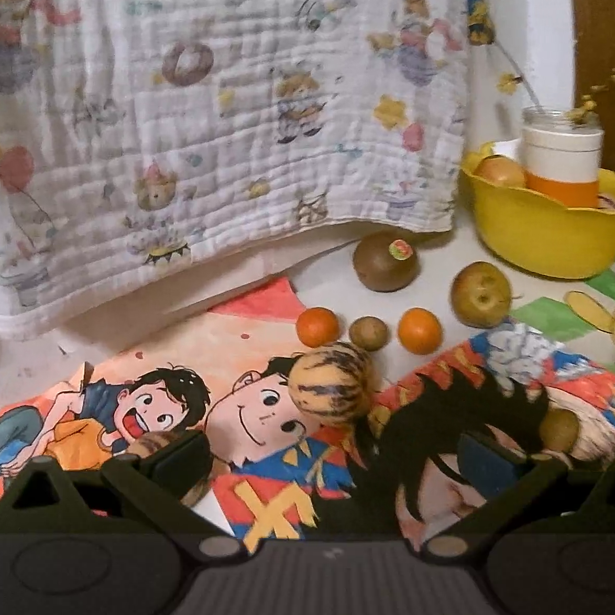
Q1. If air were blown at the pear seen at (481, 293) from the outside inward toward the photo's middle, which way would the pear seen at (481, 293) be pushed, right or left?
A1. left

Q2. Seen from the camera, does reaching the striped round fruit seen at (331, 384) from its right put the hand between the pear seen at (481, 293) and the striped round fruit seen at (331, 384)?
A2. yes

Q3. After the wrist spins the camera 360 degrees about its viewing axis, where does the sticker seen at (401, 251) appear, left or right?
A3. right

Q4. If the gripper always grabs whichever remaining object is closest to the camera, would it grab the striped round fruit seen at (331, 384) earlier than the sticker seen at (401, 251)?
A4. yes

Q5. After a left-right mirror of this image, would the sticker seen at (401, 251) sit in the right or left half?
A5. left

